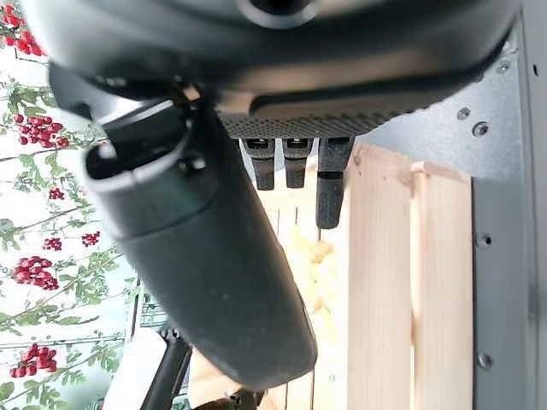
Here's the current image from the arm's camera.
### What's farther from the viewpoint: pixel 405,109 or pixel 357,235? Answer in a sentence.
Pixel 357,235 sits farther back.

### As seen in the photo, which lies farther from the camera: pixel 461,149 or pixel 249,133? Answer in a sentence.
Pixel 461,149 sits farther back.

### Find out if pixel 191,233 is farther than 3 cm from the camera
yes

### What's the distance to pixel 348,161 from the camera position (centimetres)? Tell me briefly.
Maybe 13.4 cm.

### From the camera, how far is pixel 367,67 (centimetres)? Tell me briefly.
Looks like 5.3 cm.

